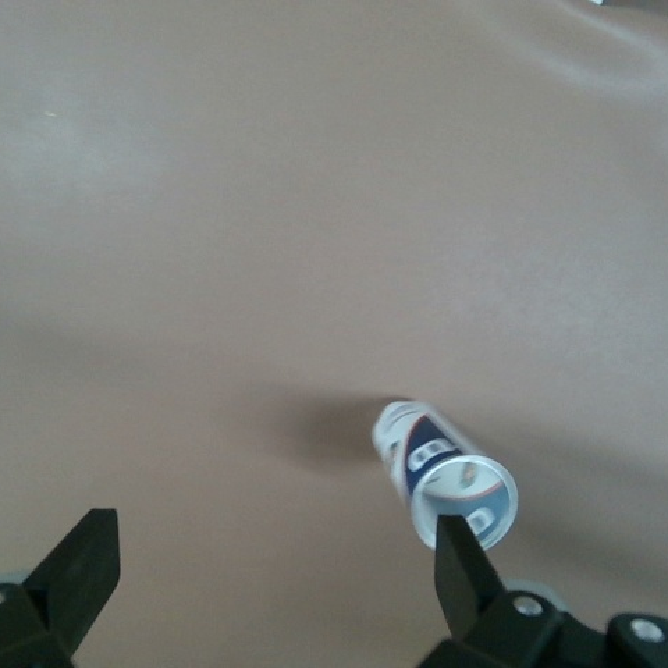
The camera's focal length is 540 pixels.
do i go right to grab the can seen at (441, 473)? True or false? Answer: true
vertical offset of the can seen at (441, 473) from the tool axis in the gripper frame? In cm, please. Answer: 5.3 centimetres down
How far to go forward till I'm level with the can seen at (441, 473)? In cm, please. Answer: 21.9 centimetres
